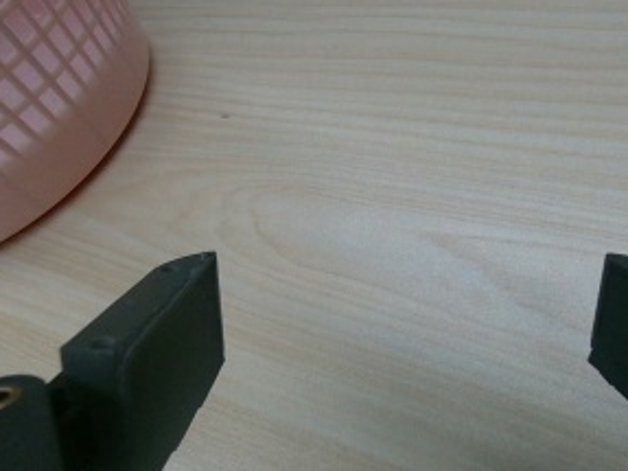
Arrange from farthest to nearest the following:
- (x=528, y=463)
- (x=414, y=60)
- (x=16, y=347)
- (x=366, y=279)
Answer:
(x=414, y=60) > (x=16, y=347) > (x=366, y=279) > (x=528, y=463)

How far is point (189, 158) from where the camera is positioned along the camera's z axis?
21.0 cm

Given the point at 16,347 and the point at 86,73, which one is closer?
the point at 16,347

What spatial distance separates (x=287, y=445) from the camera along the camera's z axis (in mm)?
133

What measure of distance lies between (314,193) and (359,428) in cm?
8.6

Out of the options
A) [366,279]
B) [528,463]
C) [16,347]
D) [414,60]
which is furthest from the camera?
[414,60]

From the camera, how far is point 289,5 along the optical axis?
0.829 ft

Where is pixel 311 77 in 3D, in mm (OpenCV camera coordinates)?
(0, -71, 216)

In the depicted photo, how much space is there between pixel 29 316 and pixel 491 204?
0.17 metres

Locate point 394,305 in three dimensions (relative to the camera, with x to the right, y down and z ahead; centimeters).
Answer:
(2.5, 2.2, 14.6)

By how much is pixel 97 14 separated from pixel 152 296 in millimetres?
173

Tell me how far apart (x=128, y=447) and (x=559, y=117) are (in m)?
0.17

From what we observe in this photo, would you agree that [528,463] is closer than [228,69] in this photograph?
Yes

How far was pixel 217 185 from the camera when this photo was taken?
19.6 centimetres

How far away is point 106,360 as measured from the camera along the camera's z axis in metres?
0.06

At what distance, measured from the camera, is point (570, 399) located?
0.12 metres

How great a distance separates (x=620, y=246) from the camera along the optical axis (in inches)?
5.24

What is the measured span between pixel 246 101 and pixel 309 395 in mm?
137

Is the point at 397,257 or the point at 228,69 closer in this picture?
the point at 397,257

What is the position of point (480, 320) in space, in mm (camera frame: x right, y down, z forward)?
(49, 25, 135)

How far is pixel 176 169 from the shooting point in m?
0.21

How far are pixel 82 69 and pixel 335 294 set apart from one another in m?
0.14

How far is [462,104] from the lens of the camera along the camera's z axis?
0.18 m
